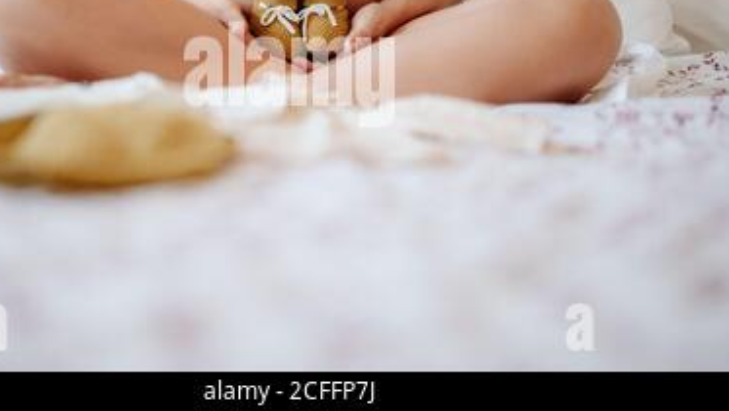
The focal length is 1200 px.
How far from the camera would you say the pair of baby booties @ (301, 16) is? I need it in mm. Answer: approximately 1342 mm
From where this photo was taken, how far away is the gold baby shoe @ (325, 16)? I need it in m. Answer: approximately 1.341 m
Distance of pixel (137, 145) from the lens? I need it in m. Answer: approximately 0.892 m
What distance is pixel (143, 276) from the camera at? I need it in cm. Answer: approximately 80.7 cm
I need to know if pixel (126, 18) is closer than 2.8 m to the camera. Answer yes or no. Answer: yes
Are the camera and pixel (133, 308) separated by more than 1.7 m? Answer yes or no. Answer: no
